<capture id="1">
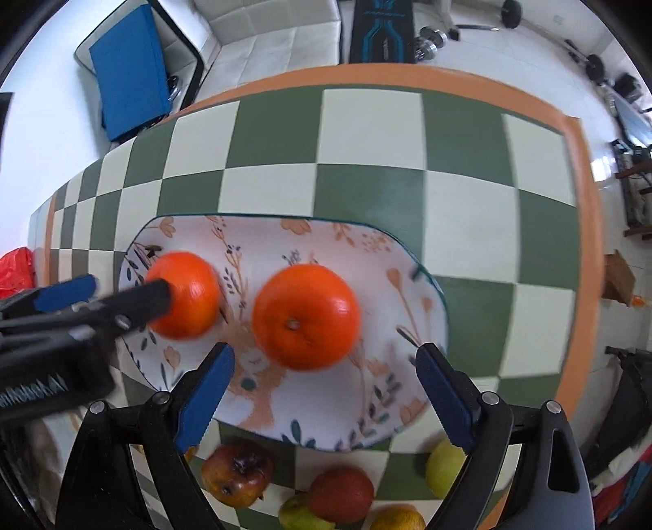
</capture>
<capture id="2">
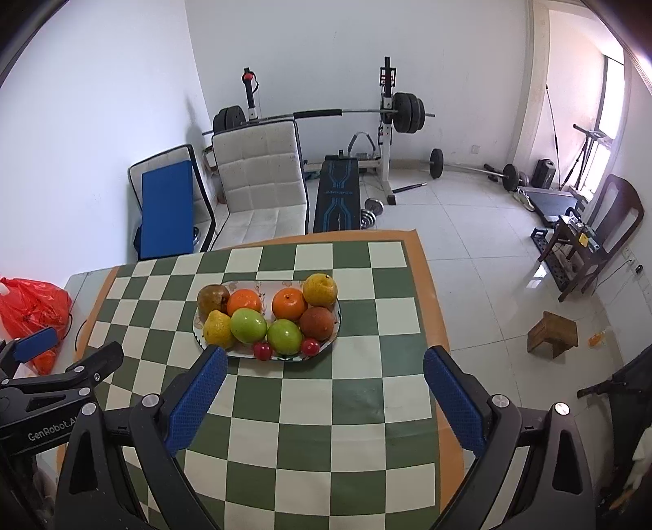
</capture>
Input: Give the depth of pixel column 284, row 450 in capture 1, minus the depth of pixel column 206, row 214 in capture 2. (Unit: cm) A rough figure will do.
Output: -96 centimetres
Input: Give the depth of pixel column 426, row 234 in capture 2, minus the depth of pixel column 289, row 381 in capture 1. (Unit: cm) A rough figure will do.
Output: 142 centimetres
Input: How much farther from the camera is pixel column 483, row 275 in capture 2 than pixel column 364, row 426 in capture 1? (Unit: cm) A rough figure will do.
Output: 119 centimetres
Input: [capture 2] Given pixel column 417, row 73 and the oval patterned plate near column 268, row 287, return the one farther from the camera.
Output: pixel column 417, row 73
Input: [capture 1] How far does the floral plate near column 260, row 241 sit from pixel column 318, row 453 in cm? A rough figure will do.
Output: around 19 centimetres
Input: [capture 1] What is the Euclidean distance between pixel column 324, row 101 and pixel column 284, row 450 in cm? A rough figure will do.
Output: around 32 centimetres
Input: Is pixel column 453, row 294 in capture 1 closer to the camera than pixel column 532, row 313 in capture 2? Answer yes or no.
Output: yes
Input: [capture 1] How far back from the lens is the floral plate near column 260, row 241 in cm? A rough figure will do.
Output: around 17 centimetres
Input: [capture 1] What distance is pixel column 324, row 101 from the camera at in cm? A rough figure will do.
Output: around 18 centimetres
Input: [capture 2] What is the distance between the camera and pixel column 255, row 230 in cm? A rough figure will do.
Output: around 109 centimetres
